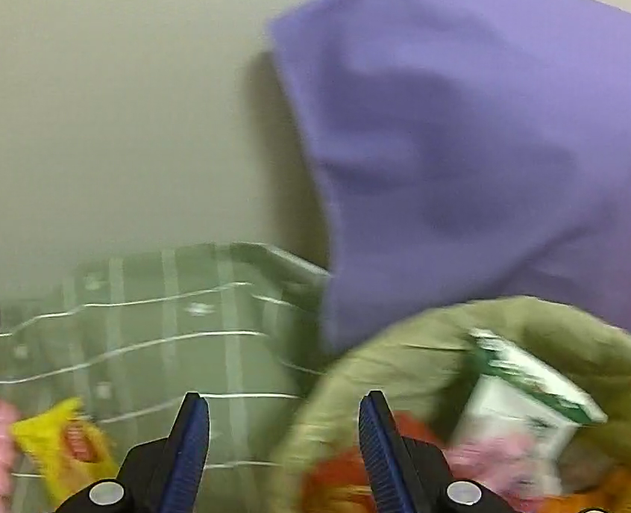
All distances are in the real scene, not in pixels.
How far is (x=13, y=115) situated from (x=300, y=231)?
0.268 m

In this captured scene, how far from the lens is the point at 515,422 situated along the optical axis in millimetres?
202

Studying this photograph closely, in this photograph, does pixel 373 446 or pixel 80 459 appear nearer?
pixel 373 446

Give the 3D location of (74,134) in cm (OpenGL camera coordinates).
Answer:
(-19.0, 10.1, -32.5)

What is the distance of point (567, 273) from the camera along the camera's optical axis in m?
0.264

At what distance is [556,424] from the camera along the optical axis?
199 mm

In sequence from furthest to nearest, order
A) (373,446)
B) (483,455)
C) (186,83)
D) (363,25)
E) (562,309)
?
(186,83), (363,25), (562,309), (483,455), (373,446)

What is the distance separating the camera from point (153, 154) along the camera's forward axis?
0.347 meters

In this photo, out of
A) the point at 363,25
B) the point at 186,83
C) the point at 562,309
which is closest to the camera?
the point at 562,309

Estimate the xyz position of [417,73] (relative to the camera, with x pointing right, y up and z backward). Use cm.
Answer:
(6.4, 11.3, -26.6)

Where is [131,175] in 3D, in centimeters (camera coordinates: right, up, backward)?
(-14.9, 6.8, -35.3)

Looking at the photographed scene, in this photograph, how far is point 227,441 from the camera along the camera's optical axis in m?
0.282

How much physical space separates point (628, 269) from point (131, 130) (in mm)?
381

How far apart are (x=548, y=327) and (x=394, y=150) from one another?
0.142 m

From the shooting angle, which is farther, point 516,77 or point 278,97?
point 278,97

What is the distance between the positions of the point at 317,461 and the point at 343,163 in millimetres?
188

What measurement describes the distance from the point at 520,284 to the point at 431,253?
0.060 m

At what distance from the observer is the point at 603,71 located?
25.5 cm

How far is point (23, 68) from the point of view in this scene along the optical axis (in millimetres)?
286

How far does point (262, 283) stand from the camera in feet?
1.227

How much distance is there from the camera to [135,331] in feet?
1.095

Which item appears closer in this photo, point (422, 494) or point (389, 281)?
point (422, 494)

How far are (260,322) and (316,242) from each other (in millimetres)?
97
